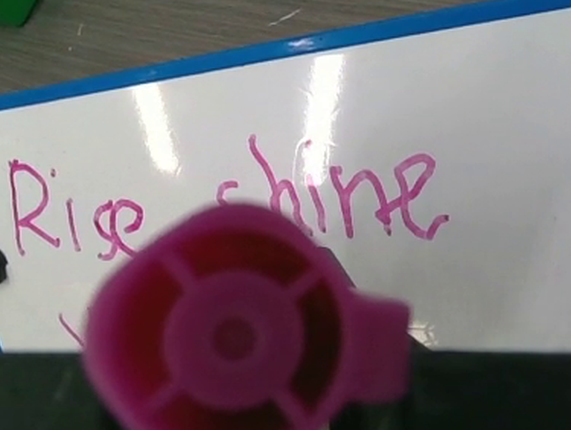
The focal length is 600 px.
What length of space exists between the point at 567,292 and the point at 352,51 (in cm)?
9.8

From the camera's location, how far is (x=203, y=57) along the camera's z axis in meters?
0.200

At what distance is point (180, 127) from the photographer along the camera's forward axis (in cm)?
21.3

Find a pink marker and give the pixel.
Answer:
(239, 340)

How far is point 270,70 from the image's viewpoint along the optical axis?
194 millimetres

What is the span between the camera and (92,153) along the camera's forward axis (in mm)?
226

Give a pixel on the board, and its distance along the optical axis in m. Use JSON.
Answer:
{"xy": [567, 96], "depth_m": 0.163}

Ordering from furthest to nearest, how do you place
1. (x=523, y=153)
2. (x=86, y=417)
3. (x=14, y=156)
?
(x=14, y=156)
(x=523, y=153)
(x=86, y=417)

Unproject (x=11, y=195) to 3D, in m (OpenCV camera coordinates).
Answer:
(-0.112, -0.008, 0.244)

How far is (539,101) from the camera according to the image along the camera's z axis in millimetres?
166

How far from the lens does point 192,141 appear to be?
0.699ft

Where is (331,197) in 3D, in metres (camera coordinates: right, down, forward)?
(0.015, -0.006, 0.200)

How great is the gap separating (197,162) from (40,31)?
35.7cm

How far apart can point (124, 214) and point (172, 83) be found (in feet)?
0.181

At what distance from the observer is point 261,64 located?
19.5 cm

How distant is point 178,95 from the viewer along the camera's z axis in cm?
21.0

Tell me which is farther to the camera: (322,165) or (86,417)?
(322,165)

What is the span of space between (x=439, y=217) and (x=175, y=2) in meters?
0.324

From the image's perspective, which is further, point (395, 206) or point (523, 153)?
point (395, 206)
